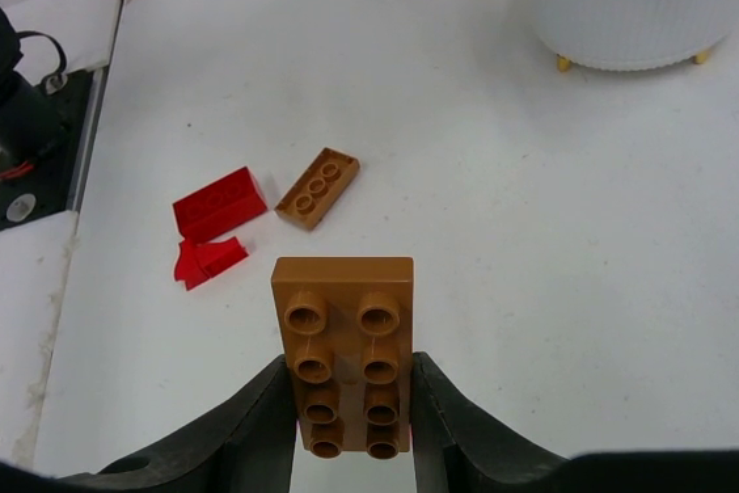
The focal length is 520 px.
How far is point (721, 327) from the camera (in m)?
0.269
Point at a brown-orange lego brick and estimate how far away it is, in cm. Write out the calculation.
Position in the image: (342, 307)
Endpoints: (287, 358), (410, 358)
Span in pixels = 410 - 287 = 123 px
Actual span ≈ 3.0 cm
Depth = focal length · actual span / span in pixels = 520 · 3.0 / 123 = 12.7 cm
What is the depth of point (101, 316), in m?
0.382
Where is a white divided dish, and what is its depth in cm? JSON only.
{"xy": [608, 25], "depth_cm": 31.3}
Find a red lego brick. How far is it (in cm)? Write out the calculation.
Position in the image: (229, 202)
Endpoints: (179, 227), (256, 188)
Span in pixels = √((256 - 179)² + (227 - 188)²) = 86 px
Actual span ≈ 6.3 cm
Depth = focal length · actual span / span in pixels = 520 · 6.3 / 86 = 38.1 cm
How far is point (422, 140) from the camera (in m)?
0.382
